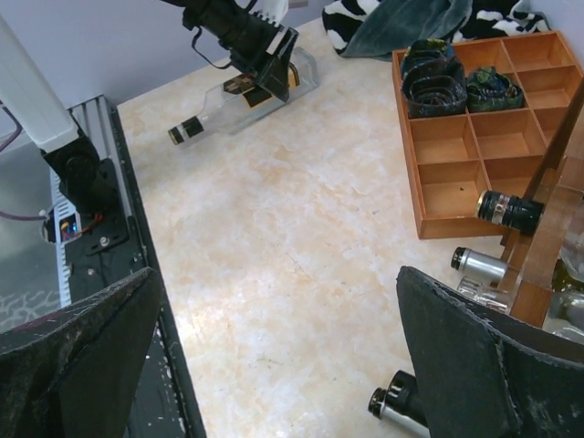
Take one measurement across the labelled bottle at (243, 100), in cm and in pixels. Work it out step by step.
True span ≈ 30.7 cm
Opposite edges: (170, 137), (315, 65)
Span in pixels = √((315 - 170)² + (137 - 65)²) = 162 px
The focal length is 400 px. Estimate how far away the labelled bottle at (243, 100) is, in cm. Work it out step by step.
Depth = focal length × true span / span in pixels = 400 × 30.7 / 162 = 75.8 cm
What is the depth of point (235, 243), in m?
0.572
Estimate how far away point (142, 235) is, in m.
0.613
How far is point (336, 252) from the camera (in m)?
0.534
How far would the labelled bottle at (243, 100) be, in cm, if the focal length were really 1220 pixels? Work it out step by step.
Depth = focal length × true span / span in pixels = 1220 × 30.7 / 162 = 231.2 cm
